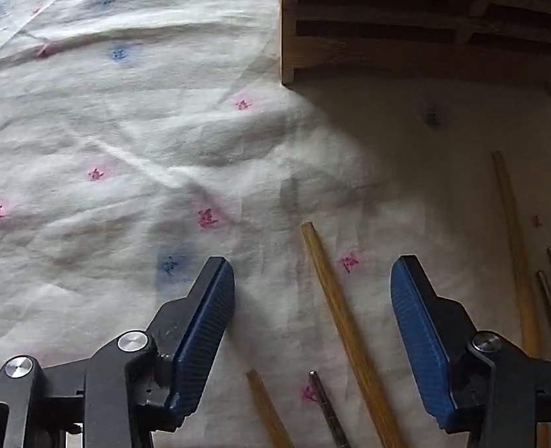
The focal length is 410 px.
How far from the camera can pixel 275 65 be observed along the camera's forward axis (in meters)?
0.157

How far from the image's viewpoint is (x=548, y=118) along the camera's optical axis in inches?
5.98

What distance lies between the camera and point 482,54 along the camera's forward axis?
0.450ft

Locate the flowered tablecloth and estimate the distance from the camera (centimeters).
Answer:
(64, 58), 15.7 centimeters

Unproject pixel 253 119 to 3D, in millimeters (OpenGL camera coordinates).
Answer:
(-8, 39, -147)

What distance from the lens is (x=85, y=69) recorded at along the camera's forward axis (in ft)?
0.508

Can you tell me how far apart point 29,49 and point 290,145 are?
0.456 ft

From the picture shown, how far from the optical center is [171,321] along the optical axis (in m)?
0.090

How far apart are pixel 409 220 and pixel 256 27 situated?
0.105 m

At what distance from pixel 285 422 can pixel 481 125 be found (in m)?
0.135

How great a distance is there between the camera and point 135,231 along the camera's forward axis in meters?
0.133

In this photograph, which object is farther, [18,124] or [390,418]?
[18,124]

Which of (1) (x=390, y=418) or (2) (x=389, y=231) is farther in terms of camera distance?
(2) (x=389, y=231)

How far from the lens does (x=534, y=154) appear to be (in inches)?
5.73

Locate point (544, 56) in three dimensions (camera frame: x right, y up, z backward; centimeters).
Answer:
(11.4, 6.8, -13.4)

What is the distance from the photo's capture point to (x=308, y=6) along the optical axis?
0.118 metres

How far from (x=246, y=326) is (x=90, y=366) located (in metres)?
0.057
